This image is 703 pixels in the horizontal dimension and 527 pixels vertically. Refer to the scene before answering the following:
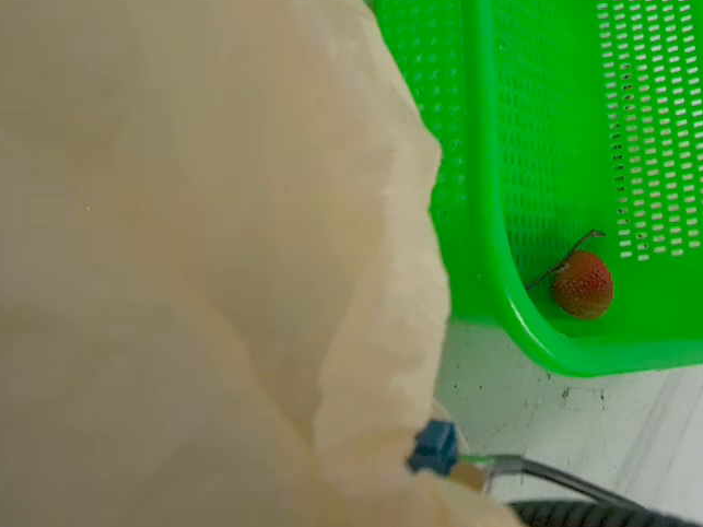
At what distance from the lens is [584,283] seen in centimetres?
43.4

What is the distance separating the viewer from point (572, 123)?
478mm

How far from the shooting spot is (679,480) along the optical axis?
1.720ft

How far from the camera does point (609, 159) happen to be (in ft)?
1.634

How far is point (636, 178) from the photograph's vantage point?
19.06 inches

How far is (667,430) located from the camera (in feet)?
1.715

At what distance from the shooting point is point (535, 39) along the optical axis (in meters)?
0.463

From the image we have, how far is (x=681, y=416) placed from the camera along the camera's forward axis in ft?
1.783
